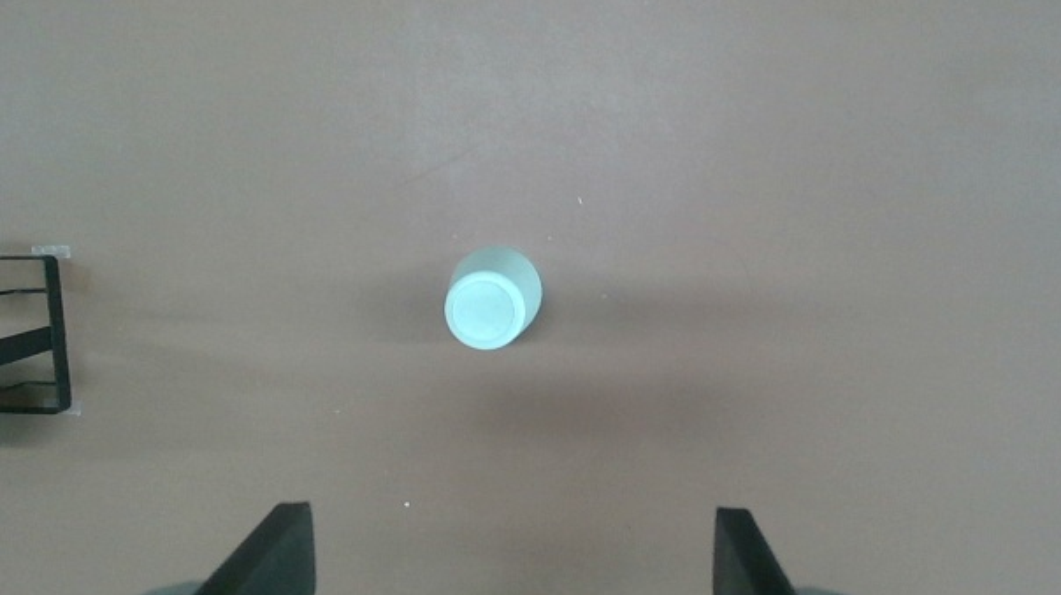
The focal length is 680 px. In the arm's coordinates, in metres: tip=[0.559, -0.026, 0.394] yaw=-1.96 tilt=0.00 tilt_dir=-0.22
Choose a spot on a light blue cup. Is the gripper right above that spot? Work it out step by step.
Light blue cup: at (494, 299)
Going straight down, the gripper lands at: (549, 295)
Offset right in the image ≈ -0.036 m
Offset up in the image ≈ 0.010 m
Image right, in the arm's axes = (cos(yaw), sin(yaw)) = (cos(-1.96), sin(-1.96)) = (-0.379, -0.925)
Image up, in the arm's axes = (-sin(yaw), cos(yaw)) = (0.925, -0.379)
Move = offset right · image right + offset up · image up = -0.036 · (-0.379, -0.925) + 0.010 · (0.925, -0.379) = (0.023, 0.030) m
Goal = tip + move = (0.559, -0.026) + (0.023, 0.030) = (0.582, 0.004) m
Length of the move = √(0.023² + 0.030²) = 0.038 m
Lined up (within 0.02 m)? 0.038 ≥ 0.02, so no
